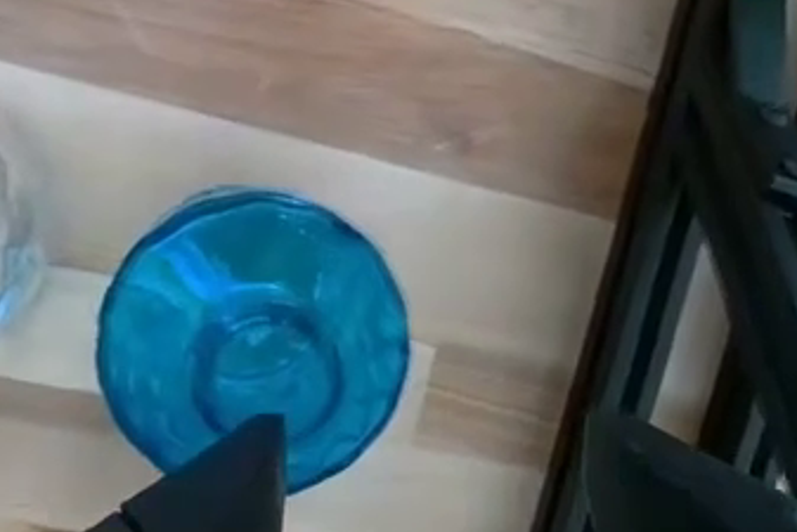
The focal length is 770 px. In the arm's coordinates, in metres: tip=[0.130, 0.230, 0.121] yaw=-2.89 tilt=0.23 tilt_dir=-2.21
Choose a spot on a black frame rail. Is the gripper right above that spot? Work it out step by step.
Black frame rail: pixel (774, 287)
Where the gripper would land: (379, 358)
Error right in the picture: about 0.100 m
Error up in the picture: about 0.008 m
Picture right, in the arm's axes = (cos(yaw), sin(yaw)) = (cos(-2.89), sin(-2.89)) = (-0.969, -0.249)
Picture up, in the arm's axes = (-sin(yaw), cos(yaw)) = (0.249, -0.969)
Move = error right * picture right + error up * picture up = 0.100 * (-0.969, -0.249) + 0.008 * (0.249, -0.969) = (-0.095, -0.033) m
Target = tip + move = (0.130, 0.230) + (-0.095, -0.033) = (0.035, 0.197) m
Distance to move = sqrt((-0.095)^2 + (-0.033)^2) = 0.101 m
Lined up (within 0.02 m)? 0.101 >= 0.02, so no
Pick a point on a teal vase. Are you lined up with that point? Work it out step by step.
Teal vase: pixel (258, 353)
Where the gripper would land: (379, 358)
Error right in the picture: about -0.023 m
Error up in the picture: about 0.002 m
Picture right, in the arm's axes = (cos(yaw), sin(yaw)) = (cos(-2.89), sin(-2.89)) = (-0.969, -0.249)
Picture up, in the arm's axes = (-sin(yaw), cos(yaw)) = (0.249, -0.969)
Move = error right * picture right + error up * picture up = -0.023 * (-0.969, -0.249) + 0.002 * (0.249, -0.969) = (0.023, 0.004) m
Target = tip + move = (0.130, 0.230) + (0.023, 0.004) = (0.153, 0.234) m
Distance to move = sqrt(0.023^2 + 0.004^2) = 0.023 m
Lined up (within 0.02 m)? 0.023 >= 0.02, so no
